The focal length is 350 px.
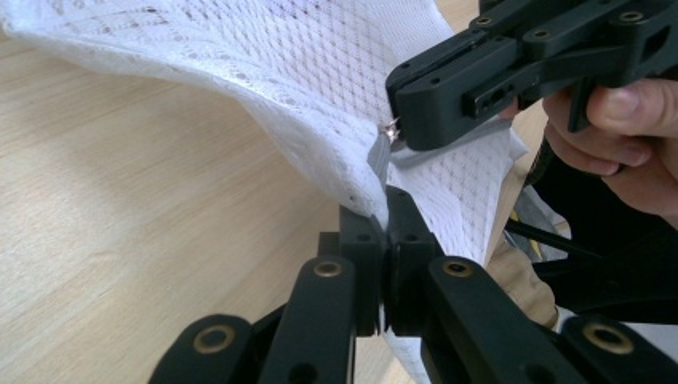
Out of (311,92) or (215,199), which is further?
(311,92)

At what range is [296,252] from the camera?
160 millimetres

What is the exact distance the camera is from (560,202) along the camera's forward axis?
38.06 inches

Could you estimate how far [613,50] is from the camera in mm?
106

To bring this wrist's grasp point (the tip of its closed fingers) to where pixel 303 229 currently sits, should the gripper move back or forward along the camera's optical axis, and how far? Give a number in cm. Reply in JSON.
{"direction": "forward", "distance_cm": 5.2}

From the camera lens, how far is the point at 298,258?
160mm

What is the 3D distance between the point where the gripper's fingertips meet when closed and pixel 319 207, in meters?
0.06

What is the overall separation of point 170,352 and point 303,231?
113 millimetres

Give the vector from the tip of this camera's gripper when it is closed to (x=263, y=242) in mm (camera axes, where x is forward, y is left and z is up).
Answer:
(39, 43, -14)

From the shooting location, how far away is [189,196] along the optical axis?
0.457 ft

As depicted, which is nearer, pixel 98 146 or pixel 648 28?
pixel 648 28

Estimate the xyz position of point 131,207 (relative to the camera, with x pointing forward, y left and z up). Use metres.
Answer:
(0.126, 0.076, -0.005)

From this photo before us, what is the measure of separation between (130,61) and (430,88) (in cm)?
9.8

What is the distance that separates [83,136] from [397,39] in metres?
0.18

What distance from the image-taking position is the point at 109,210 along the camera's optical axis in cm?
12.2

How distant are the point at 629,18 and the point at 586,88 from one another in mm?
27

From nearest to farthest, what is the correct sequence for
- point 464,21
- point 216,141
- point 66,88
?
point 66,88 < point 216,141 < point 464,21

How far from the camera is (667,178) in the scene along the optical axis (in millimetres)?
165

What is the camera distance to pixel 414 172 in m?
0.20

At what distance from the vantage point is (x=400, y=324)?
0.08 m

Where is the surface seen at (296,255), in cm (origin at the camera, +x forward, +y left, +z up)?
(16.0, 2.0, -2.9)

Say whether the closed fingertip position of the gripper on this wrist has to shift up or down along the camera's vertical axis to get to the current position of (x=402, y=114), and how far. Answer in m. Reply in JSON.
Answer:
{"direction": "up", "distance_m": 0.033}

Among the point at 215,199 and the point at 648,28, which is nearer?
the point at 648,28

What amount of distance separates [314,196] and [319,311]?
0.379 ft

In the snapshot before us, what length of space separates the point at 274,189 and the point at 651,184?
0.19 m

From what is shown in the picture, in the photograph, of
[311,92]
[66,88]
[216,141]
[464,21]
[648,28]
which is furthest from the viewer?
[464,21]

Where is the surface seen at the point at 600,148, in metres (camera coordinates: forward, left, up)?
(0.160, -0.122, 0.021)
